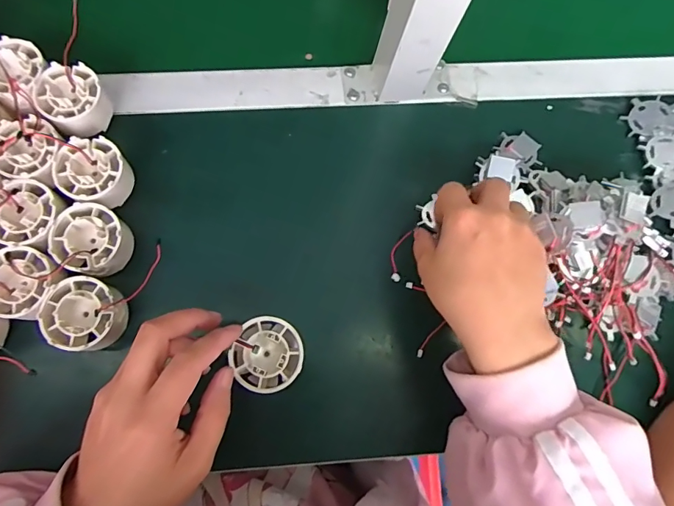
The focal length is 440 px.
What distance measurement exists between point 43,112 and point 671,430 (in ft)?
1.779

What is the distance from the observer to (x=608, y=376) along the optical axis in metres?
0.368

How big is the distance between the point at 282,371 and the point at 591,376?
0.251 metres

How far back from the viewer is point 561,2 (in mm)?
1589

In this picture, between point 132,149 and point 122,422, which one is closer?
point 122,422

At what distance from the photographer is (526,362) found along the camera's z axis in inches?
10.16

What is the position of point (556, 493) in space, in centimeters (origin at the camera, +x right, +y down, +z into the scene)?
(11.4, 12.6, 24.1)

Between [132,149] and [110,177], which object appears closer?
[110,177]

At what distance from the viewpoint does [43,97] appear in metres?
0.340

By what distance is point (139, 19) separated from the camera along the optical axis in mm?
868

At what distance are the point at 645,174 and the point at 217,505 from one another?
1.587ft

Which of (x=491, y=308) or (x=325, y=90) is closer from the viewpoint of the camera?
(x=491, y=308)

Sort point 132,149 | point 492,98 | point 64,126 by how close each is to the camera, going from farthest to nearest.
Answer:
point 492,98 → point 132,149 → point 64,126

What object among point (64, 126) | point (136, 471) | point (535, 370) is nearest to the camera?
point (136, 471)

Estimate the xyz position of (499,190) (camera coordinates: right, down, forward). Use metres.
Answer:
(0.114, -0.044, 0.323)

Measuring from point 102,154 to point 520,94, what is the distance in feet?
1.234

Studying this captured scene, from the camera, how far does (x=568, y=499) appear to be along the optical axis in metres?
0.240

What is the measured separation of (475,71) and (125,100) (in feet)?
1.071

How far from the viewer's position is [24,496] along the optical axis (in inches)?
10.00

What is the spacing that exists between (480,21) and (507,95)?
146.8 cm

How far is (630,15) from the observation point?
1545mm

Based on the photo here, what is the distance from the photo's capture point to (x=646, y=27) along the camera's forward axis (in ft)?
5.097

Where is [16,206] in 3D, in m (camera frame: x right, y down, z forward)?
(-0.248, -0.036, 0.326)
